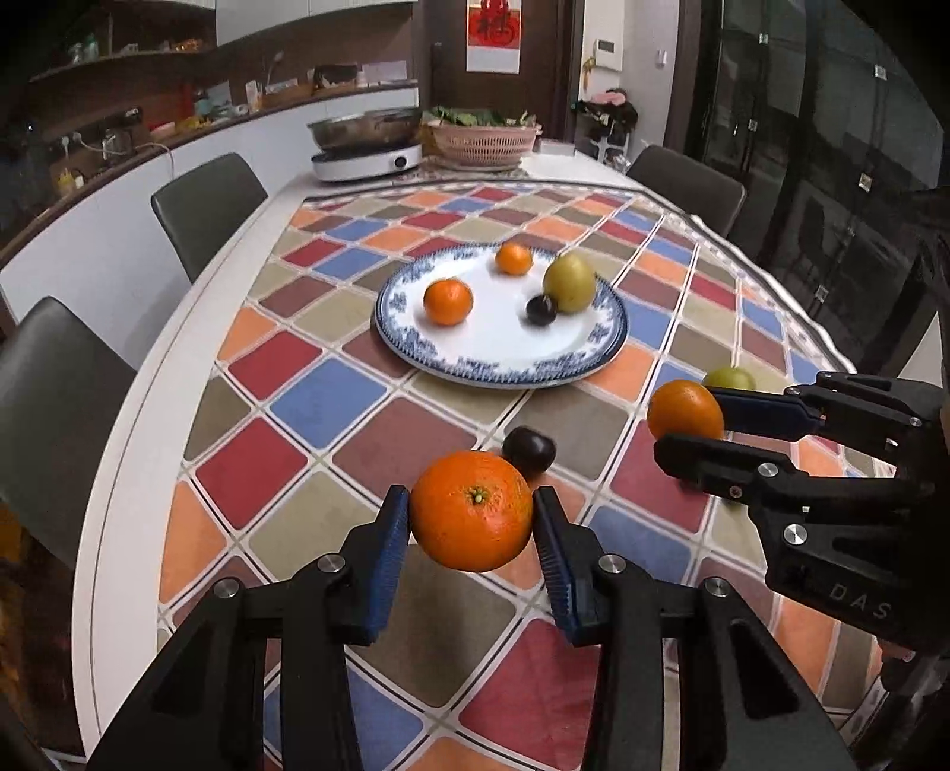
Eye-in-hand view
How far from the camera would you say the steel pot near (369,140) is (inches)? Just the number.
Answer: 22.2
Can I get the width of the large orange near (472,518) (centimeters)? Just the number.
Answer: 3.8
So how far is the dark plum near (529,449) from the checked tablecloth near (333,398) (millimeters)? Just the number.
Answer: 142
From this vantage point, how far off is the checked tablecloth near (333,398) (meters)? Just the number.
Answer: 0.246
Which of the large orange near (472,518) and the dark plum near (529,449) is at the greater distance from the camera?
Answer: dark plum
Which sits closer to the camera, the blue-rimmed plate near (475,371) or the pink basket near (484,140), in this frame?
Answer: blue-rimmed plate
